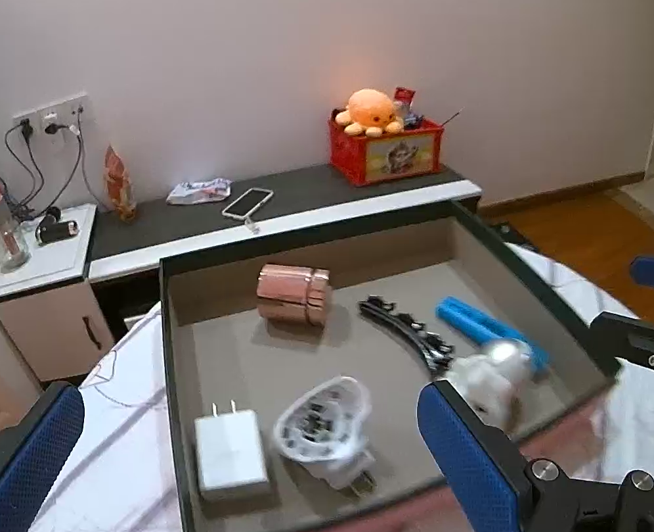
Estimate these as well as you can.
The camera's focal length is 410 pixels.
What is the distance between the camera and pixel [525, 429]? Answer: 0.244 m
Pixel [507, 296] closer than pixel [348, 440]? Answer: No
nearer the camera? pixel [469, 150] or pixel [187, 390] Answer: Pixel [187, 390]
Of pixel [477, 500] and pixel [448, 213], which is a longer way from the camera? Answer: Pixel [448, 213]
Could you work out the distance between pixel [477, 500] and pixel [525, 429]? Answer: 0.209 m
